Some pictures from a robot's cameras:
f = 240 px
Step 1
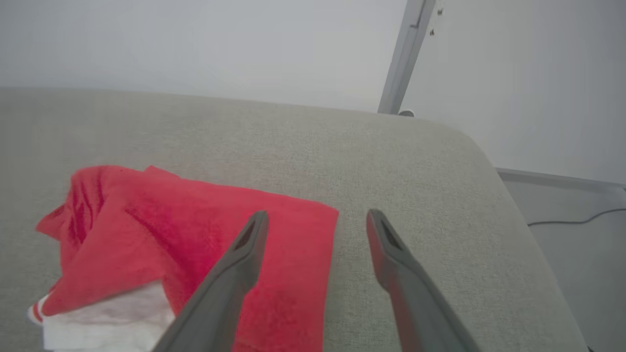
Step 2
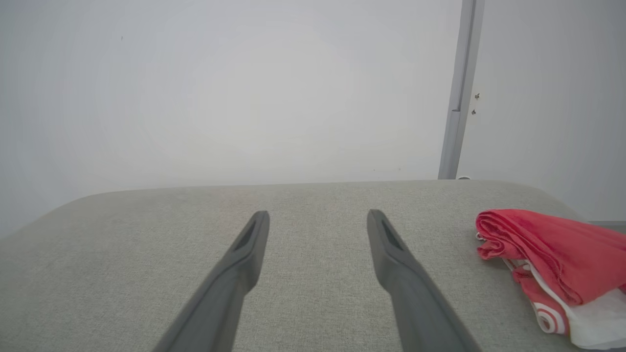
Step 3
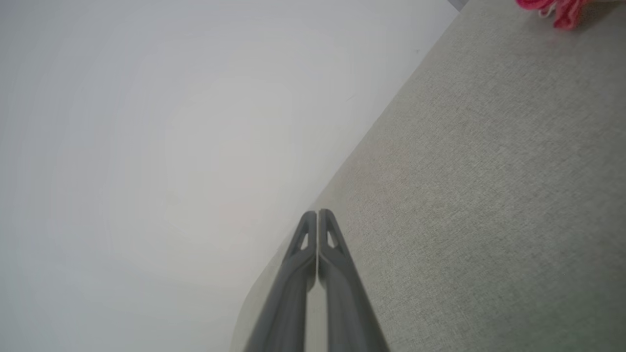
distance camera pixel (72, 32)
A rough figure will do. around 45 centimeters
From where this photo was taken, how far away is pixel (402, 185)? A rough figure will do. around 26 centimeters
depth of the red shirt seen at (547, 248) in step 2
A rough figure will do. around 22 centimeters
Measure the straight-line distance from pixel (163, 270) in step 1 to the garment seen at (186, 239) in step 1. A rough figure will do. around 3 centimeters
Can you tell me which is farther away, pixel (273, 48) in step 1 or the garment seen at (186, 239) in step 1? pixel (273, 48) in step 1
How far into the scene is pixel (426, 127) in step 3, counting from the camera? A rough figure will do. around 27 centimeters
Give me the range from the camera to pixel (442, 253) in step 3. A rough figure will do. around 19 centimeters
